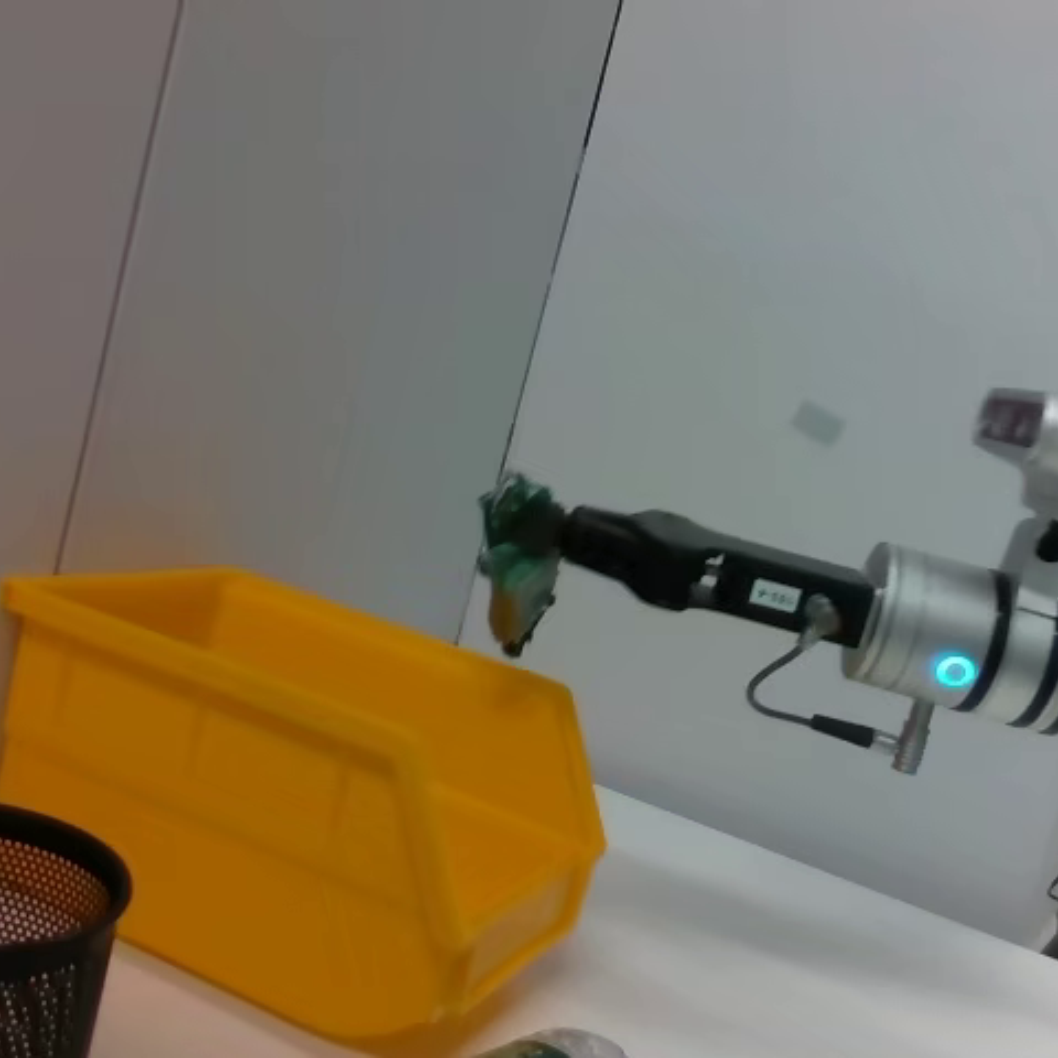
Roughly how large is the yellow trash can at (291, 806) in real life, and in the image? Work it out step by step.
Real span ≈ 23.9 cm
Edge pixels: (3, 705), (581, 908)
Apparent span = sqrt((581 - 3)^2 + (908 - 705)^2) = 613 px
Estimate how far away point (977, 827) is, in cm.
82.3
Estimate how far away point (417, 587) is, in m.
0.841
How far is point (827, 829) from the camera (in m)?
0.848
